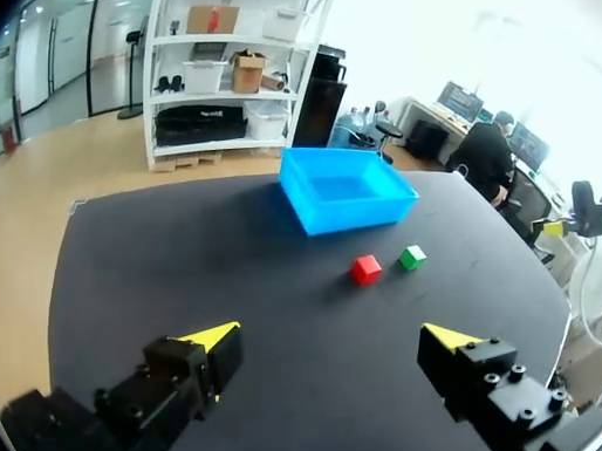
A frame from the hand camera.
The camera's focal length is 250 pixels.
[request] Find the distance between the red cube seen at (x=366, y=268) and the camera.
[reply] About 33.3 centimeters.
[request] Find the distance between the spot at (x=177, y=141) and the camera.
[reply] About 158.5 centimeters.
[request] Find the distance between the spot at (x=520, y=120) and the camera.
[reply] About 183.3 centimeters.
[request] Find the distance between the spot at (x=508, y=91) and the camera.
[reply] About 187.8 centimeters.
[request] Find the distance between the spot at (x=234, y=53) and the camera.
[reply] About 138.8 centimeters.
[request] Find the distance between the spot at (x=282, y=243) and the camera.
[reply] About 37.5 centimeters.
